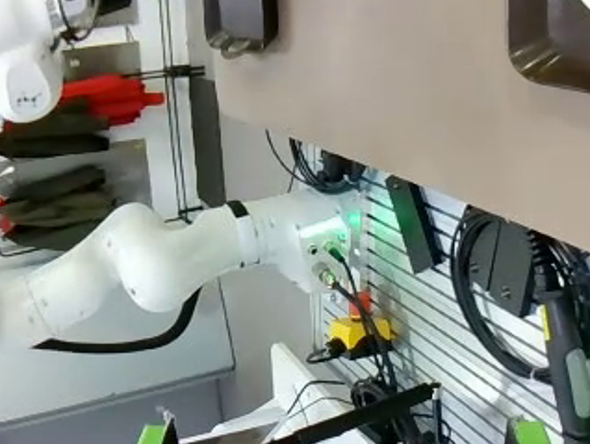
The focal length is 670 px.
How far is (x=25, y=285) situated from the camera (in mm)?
962

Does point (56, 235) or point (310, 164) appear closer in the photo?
point (310, 164)

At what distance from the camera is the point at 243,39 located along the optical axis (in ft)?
3.461

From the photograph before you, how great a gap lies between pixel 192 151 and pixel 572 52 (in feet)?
13.389

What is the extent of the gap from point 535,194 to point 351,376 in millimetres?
679

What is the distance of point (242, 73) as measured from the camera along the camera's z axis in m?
1.106

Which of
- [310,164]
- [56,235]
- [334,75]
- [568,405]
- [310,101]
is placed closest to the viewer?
[568,405]

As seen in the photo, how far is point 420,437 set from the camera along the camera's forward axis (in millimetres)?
1008

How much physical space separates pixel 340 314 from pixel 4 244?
3.445 meters

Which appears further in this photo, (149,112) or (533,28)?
(149,112)

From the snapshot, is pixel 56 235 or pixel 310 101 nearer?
pixel 310 101

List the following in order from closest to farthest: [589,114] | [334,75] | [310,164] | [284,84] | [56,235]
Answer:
1. [589,114]
2. [334,75]
3. [284,84]
4. [310,164]
5. [56,235]

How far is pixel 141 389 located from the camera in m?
4.653

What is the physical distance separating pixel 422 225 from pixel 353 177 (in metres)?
0.190

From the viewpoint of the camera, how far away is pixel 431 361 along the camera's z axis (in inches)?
38.40

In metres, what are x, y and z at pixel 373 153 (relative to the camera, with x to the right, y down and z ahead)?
(0.088, -0.078, 0.751)

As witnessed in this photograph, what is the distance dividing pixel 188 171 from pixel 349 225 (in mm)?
3431

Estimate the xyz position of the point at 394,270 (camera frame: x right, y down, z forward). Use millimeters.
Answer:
(154, 75, 1036)

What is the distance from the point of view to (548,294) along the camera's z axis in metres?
0.660

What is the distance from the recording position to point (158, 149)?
4340 millimetres

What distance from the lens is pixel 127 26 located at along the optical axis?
4134 millimetres

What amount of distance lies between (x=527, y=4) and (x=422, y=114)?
196 millimetres

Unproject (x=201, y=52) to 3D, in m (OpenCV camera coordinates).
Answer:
(-0.610, -1.094, 4.246)
